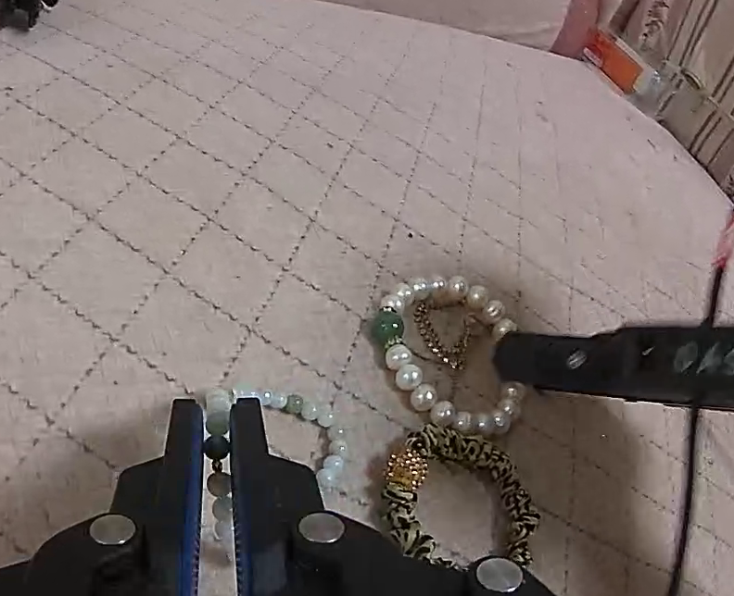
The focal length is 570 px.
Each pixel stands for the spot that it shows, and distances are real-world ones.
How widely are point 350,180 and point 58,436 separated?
0.179 m

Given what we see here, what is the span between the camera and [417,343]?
0.723 feet

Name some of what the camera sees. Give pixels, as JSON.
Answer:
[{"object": "pearl bracelet", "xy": [445, 354]}, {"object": "pale bead bracelet", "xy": [335, 434]}, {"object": "leopard-print bracelet", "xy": [468, 484]}]

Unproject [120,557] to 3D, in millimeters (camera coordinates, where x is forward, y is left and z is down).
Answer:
(69, 33, 38)

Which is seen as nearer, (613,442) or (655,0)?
(613,442)

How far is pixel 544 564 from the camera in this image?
17.9cm

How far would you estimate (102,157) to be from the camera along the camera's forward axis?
20.5cm

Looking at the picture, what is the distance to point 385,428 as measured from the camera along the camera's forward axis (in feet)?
0.611

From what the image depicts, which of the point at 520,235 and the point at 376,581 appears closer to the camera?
the point at 376,581

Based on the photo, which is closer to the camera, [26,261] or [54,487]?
[54,487]

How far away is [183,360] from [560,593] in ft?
0.500

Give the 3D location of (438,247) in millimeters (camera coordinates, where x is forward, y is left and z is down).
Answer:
(264, -34, -23)

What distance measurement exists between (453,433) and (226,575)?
0.091 metres

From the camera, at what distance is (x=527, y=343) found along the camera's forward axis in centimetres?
20.9

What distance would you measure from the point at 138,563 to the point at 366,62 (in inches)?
14.26

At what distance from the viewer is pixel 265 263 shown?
20.8cm

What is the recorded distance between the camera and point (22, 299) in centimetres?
15.1

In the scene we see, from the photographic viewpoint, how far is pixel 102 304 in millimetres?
164
